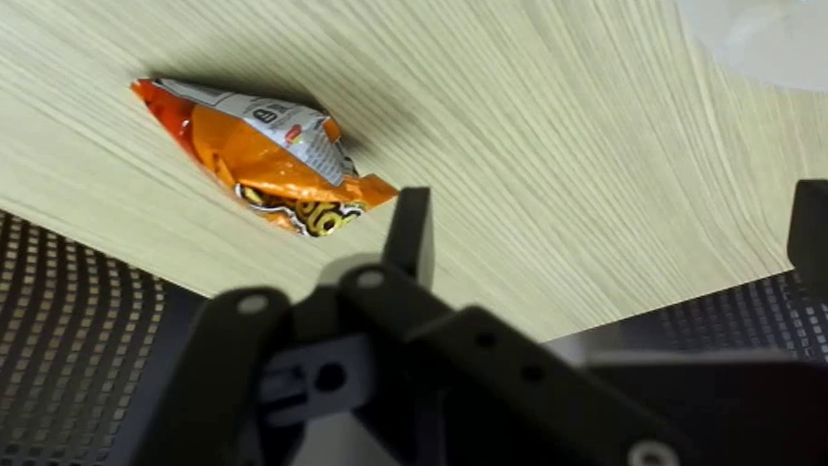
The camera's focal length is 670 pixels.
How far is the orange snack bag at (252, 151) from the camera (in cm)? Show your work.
Real size ≈ 5.5 cm
Edges: (221, 185), (298, 102)
Size in pixels = √((298 − 221)² + (185 − 102)²) = 113 px
Depth = focal length × real size ÷ size in pixels = 670 × 5.5 ÷ 113 = 32.6 cm
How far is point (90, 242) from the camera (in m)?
0.443
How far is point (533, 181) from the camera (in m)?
0.442
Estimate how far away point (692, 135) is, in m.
0.420
